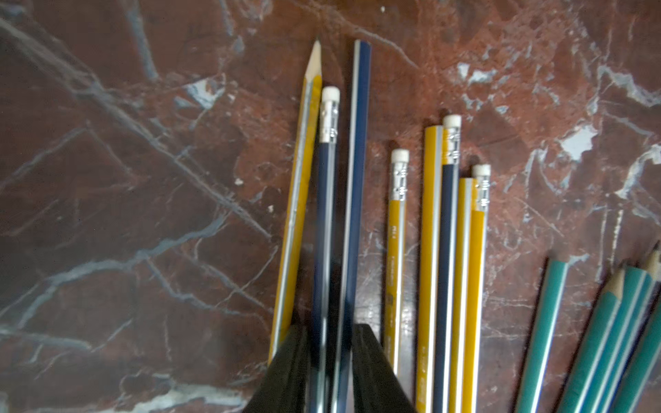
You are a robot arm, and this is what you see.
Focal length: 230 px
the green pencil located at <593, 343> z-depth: 11.9 centimeters
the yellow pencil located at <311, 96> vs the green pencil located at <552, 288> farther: The green pencil
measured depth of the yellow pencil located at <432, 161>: 9.7 centimeters
